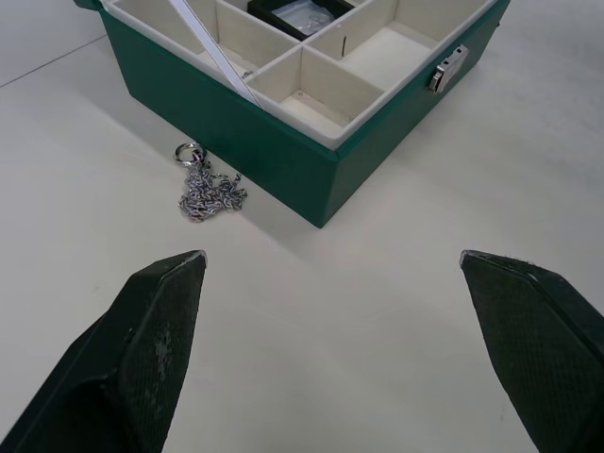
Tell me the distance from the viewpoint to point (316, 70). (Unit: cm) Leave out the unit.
24.7
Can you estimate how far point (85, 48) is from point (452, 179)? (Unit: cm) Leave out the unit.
29.4
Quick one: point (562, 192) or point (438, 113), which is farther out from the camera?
point (438, 113)
